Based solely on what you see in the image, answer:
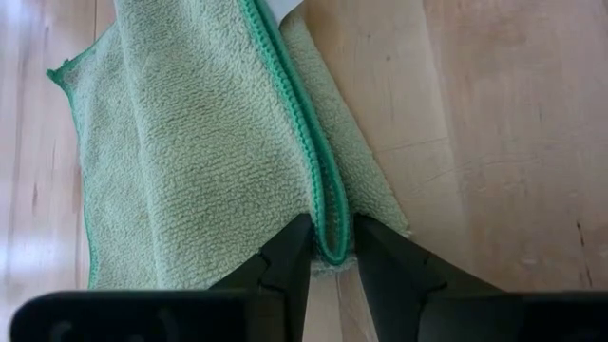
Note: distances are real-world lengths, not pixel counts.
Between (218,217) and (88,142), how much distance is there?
0.366 ft

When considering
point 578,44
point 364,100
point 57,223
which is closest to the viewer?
point 578,44

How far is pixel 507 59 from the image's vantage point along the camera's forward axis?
8.3 cm

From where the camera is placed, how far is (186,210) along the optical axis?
0.404 feet

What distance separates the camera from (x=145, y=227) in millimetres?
148

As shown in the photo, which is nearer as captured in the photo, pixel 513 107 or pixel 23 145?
pixel 513 107

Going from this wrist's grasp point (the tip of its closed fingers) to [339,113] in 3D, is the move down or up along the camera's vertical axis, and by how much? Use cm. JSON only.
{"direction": "up", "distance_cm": 4.0}

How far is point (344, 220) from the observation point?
98mm

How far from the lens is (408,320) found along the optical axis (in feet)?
0.214

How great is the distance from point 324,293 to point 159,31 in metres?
0.136

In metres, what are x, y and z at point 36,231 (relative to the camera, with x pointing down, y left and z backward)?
(0.037, 0.175, -0.197)

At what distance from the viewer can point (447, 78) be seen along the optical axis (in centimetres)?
9.0

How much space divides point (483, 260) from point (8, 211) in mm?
292

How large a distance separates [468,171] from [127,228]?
0.508 ft

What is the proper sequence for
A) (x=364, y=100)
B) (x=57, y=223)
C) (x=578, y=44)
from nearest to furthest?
(x=578, y=44), (x=364, y=100), (x=57, y=223)

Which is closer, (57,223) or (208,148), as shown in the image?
(208,148)

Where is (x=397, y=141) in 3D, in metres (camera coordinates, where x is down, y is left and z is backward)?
(-0.010, -0.028, -0.097)

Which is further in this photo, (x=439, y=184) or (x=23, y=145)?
(x=23, y=145)

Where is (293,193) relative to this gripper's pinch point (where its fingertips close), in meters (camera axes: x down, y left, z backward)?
(-0.012, 0.015, 0.000)

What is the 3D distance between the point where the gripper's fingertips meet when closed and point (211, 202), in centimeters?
5.0

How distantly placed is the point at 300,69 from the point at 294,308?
3.17 inches

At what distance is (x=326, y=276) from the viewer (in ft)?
0.344

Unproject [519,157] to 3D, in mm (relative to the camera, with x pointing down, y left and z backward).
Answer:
(-5, -56, -81)

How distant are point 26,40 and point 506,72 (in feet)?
0.978

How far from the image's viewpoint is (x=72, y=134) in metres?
0.184

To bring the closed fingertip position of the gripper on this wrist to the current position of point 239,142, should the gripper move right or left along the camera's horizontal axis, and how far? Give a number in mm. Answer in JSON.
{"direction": "left", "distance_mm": 36}

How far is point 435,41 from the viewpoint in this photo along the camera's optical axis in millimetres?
92
